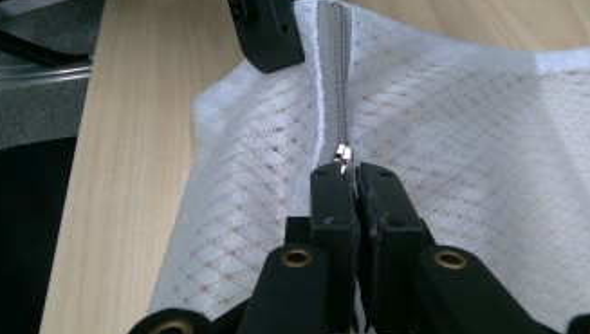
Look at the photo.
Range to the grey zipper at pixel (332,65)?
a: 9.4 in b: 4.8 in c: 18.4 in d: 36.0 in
b
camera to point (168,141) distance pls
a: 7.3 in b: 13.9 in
a
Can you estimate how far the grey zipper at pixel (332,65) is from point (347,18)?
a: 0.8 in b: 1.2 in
a
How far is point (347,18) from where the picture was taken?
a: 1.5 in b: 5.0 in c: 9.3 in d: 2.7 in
b
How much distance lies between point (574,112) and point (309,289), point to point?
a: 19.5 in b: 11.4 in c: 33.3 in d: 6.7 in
d
